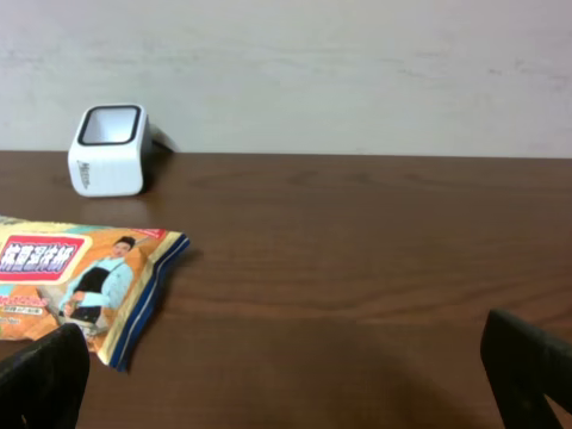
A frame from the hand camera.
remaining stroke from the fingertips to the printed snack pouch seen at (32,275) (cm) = 18.7
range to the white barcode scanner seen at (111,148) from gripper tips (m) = 0.439
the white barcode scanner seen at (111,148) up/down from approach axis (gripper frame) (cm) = down by 5.2
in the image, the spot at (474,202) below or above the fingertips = above
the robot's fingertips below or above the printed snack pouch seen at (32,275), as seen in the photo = below
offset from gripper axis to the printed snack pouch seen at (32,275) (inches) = left by 7.8; down by 4.1
